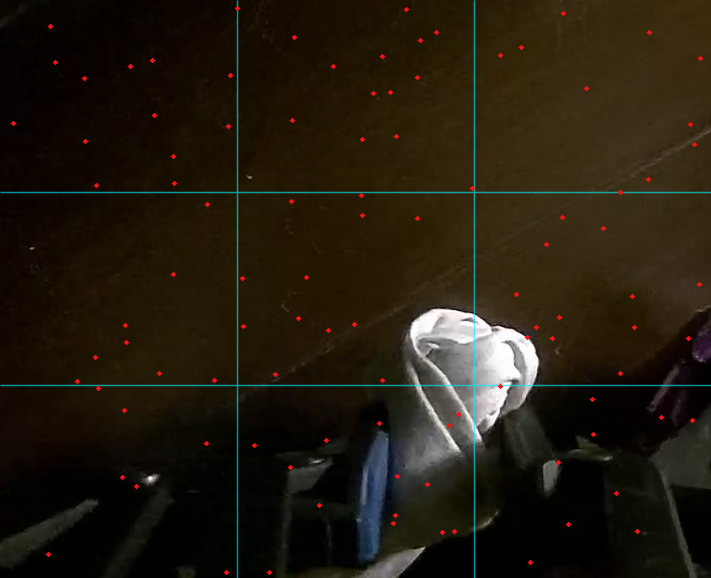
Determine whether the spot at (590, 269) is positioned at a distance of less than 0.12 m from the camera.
no
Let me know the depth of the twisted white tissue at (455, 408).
Looks like 0.134 m.
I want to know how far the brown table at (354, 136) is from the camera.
Depth: 0.182 m.
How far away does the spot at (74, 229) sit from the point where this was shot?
The spot at (74, 229) sits about 0.184 m away.
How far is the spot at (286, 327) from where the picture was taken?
Depth: 0.186 m.
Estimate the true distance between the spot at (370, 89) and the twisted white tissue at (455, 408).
Roughly 0.086 m in a straight line.
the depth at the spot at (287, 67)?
The camera is 0.180 m from the spot at (287, 67).
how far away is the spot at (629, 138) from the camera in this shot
Around 0.182 m.
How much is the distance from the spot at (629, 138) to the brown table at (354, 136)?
Roughly 0.070 m.
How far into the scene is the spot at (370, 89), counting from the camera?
I'd estimate 0.181 m.
